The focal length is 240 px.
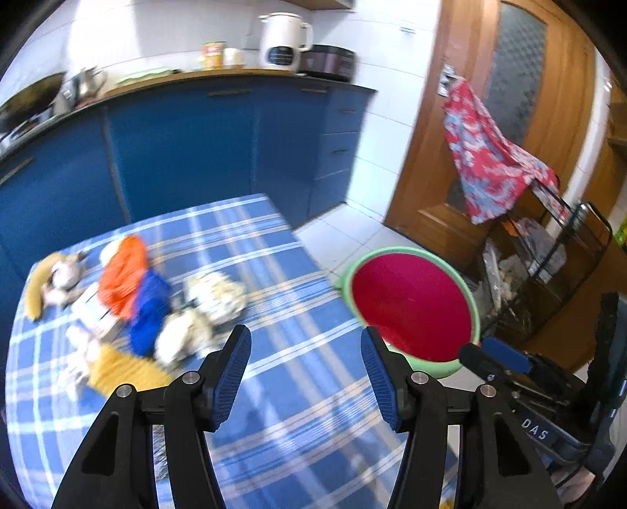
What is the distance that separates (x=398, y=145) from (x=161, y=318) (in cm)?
134.6

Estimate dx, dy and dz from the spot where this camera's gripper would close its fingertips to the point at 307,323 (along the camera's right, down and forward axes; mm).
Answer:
(-1, 30, 143)

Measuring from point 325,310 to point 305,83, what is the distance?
2.831ft

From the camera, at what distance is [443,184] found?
42.05 inches

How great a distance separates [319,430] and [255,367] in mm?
91

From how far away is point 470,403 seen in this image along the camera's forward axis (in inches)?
2.43

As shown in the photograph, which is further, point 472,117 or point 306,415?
point 472,117

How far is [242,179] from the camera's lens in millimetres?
802

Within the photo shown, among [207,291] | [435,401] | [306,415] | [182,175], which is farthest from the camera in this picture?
[182,175]

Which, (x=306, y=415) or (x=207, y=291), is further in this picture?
(x=207, y=291)

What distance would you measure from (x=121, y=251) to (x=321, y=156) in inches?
40.17

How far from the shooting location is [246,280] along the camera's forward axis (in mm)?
306

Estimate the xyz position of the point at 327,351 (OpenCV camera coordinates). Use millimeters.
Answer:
(21, 91, 251)

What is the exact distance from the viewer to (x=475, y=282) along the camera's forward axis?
3.291ft

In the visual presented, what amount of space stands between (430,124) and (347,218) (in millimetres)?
757

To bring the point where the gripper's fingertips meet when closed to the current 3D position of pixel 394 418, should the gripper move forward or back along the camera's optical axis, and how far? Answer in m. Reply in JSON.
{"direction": "back", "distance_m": 0.065}

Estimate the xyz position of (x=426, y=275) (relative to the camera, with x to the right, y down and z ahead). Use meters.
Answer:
(0.232, 0.014, 0.432)

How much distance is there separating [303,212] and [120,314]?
43.75 inches

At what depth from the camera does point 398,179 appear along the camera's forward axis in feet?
4.034

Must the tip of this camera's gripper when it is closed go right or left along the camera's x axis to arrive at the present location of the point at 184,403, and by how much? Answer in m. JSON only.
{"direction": "left", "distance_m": 0.039}

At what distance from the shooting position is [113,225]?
0.498 meters

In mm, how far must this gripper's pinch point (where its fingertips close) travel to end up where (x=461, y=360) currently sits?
131

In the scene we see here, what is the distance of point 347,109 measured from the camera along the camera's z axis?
100.7 centimetres

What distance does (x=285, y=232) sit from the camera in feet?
1.278

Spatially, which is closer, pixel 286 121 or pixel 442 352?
pixel 442 352

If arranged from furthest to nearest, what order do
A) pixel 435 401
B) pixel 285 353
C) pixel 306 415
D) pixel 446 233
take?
1. pixel 446 233
2. pixel 285 353
3. pixel 306 415
4. pixel 435 401

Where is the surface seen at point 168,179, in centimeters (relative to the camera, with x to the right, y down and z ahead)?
(-39.7, -25.1, 57.3)
